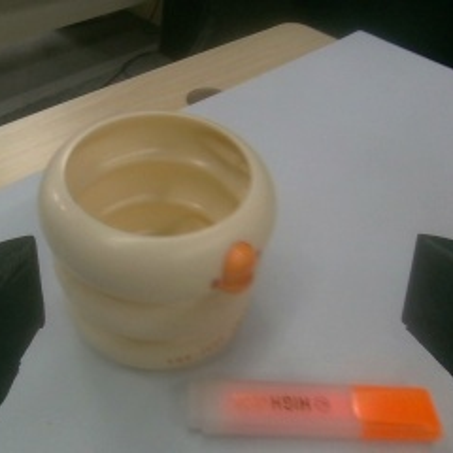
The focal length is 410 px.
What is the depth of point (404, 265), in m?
0.272
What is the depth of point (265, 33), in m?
0.548
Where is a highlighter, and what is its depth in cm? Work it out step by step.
Location: (236, 408)
Endpoints: (189, 406), (436, 415)
Apparent span = sqrt((436 - 189)^2 + (415 - 406)^2) = 247 px
Physical span ≈ 11.9 cm
Depth = focal length * physical span / apparent span = 410 * 11.9 / 247 = 19.8 cm
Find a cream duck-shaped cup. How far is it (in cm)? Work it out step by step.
Location: (157, 193)
Endpoints: (130, 116), (203, 358)
Apparent span = sqrt((203 - 130)^2 + (358 - 116)^2) = 253 px
Physical span ≈ 12.6 cm
Depth = focal length * physical span / apparent span = 410 * 12.6 / 253 = 20.4 cm
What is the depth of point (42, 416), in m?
0.196
